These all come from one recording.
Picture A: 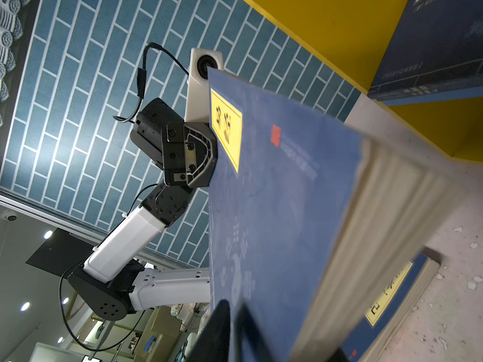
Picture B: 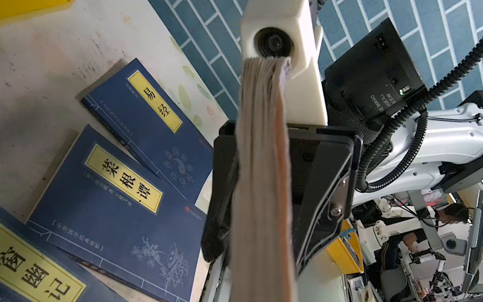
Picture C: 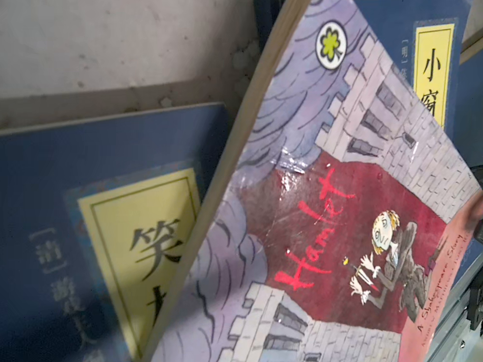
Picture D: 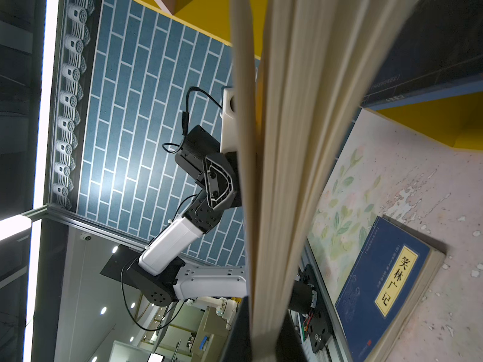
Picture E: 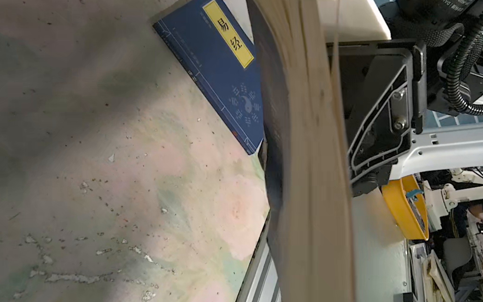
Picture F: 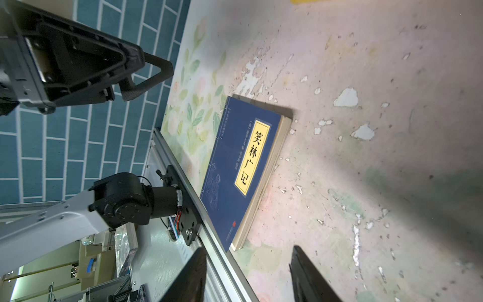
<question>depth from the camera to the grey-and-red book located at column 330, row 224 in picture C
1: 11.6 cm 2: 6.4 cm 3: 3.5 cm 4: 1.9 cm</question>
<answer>1</answer>
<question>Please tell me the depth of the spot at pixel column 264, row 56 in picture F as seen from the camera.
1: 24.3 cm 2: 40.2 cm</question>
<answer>1</answer>
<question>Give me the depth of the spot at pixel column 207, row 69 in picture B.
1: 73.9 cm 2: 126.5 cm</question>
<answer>1</answer>
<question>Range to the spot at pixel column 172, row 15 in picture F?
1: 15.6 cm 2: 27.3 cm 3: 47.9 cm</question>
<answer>3</answer>
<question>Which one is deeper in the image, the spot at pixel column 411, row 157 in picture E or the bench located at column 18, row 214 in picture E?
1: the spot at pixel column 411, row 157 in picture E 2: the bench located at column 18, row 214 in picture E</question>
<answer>1</answer>
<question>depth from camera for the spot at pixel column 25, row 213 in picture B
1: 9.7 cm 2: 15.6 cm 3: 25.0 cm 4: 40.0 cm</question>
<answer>3</answer>
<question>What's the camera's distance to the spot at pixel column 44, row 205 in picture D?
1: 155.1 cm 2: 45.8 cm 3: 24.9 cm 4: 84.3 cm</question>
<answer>4</answer>
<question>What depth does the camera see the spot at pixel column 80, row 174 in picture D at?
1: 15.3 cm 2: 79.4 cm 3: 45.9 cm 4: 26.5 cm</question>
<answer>2</answer>
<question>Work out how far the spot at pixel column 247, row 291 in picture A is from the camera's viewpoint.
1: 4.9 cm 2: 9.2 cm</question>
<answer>2</answer>
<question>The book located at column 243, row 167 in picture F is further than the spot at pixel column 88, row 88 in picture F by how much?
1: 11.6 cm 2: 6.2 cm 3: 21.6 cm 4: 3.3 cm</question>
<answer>1</answer>
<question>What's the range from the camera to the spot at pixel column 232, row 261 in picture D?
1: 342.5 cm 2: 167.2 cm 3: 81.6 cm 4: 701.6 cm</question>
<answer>3</answer>
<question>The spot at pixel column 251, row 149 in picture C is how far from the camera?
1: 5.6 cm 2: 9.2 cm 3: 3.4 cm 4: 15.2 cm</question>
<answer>2</answer>
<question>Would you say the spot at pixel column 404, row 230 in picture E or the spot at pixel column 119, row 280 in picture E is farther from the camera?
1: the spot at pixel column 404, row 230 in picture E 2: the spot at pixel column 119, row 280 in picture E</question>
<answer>1</answer>
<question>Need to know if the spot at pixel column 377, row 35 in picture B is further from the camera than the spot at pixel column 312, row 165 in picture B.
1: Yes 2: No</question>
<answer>1</answer>
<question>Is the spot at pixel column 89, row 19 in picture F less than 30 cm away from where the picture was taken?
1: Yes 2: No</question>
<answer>2</answer>
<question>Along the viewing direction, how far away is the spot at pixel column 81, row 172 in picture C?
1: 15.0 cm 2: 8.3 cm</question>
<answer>2</answer>
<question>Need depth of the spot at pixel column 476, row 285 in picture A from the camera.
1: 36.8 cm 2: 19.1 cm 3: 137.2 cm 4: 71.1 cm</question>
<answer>2</answer>
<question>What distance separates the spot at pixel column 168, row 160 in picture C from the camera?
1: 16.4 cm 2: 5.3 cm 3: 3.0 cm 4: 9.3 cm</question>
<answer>4</answer>
